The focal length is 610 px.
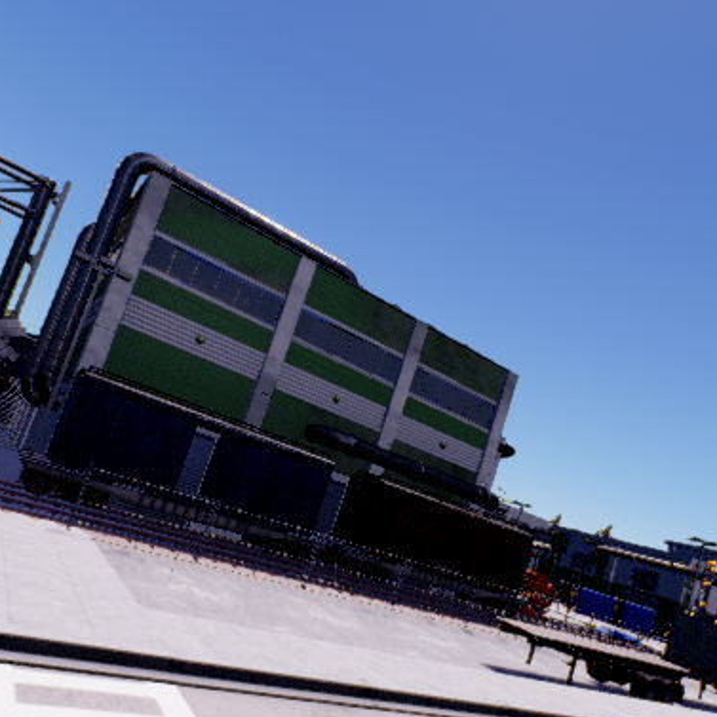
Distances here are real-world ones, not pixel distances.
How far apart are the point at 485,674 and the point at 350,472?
60.2ft

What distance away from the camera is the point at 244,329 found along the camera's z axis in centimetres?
3093

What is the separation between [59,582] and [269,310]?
21.4 meters

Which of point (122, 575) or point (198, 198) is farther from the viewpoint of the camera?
point (198, 198)

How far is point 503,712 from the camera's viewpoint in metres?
12.9

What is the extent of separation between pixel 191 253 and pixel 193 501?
1224 centimetres

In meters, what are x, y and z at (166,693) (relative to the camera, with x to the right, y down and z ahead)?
(-2.86, 4.99, 8.44)

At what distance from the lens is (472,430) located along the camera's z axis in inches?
1515

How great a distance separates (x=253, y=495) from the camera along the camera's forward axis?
2524 centimetres

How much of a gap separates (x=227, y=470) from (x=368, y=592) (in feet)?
27.9

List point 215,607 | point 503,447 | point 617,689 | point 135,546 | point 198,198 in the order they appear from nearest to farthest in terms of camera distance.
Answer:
point 215,607, point 135,546, point 617,689, point 198,198, point 503,447

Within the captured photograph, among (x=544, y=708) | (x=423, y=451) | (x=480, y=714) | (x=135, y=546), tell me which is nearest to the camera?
(x=480, y=714)

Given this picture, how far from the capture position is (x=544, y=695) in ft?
51.1

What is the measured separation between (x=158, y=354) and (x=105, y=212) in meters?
6.77

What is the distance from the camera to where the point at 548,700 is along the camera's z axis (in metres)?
15.0

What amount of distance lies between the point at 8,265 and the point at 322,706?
13785mm

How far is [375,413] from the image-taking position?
34.8 metres

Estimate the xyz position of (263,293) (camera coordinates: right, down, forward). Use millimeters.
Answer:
(-4866, -3092, 31727)

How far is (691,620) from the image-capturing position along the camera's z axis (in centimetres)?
2711

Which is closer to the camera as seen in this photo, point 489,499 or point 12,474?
point 12,474

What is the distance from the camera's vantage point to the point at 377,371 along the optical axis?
3511 cm

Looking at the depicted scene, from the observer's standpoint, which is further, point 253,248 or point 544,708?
point 253,248

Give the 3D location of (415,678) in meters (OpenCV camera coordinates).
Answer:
(1.30, 7.28, 12.98)
